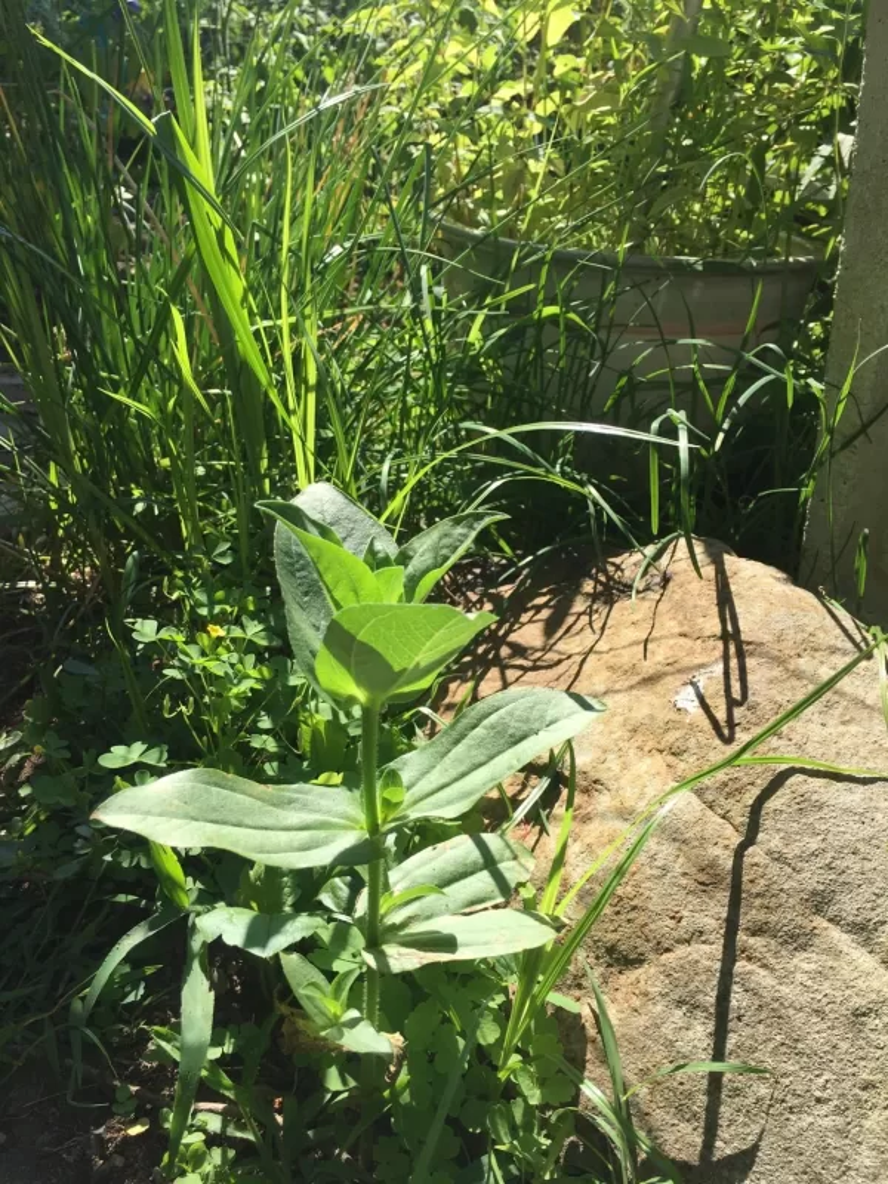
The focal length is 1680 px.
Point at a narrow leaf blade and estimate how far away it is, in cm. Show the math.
Pixel: (459, 940)
Edge pixels: (364, 955), (552, 925)
Size in the image = √((552 - 364)² + (955 - 925)²) = 190 px
Actual size ≈ 7.4 cm
Distance from the camera = focal length · actual size / size in the image = 1680 · 7.4 / 190 = 65.4 cm
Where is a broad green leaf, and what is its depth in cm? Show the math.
Pixel: (244, 819)
Edge pixels: (102, 804), (366, 833)
Size in the image = √((366 - 102)² + (833 - 804)²) = 266 px
Actual size ≈ 10.1 cm
Distance from the camera = focal length · actual size / size in the image = 1680 · 10.1 / 266 = 63.8 cm
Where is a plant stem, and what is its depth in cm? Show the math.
Pixel: (376, 865)
Edge pixels: (370, 708), (373, 1024)
Size in the image = √((373 - 370)² + (1024 - 708)²) = 316 px
Actual size ≈ 12.1 cm
Distance from the camera = focal length · actual size / size in the image = 1680 · 12.1 / 316 = 64.3 cm
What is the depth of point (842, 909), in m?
0.72
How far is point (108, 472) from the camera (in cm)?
94.5
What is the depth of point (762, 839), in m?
0.75
